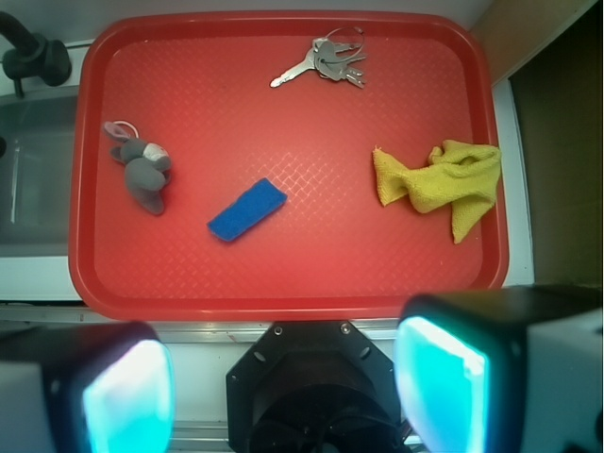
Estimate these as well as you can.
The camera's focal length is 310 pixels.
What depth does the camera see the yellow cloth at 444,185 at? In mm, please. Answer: 285 mm
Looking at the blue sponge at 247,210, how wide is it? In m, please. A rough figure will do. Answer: 0.03 m
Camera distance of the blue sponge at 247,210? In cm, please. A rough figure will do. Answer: 29 cm
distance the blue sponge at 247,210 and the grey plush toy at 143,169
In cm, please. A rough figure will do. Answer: 10 cm
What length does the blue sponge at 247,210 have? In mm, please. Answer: 71 mm
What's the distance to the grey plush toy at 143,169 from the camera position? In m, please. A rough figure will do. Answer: 0.27 m
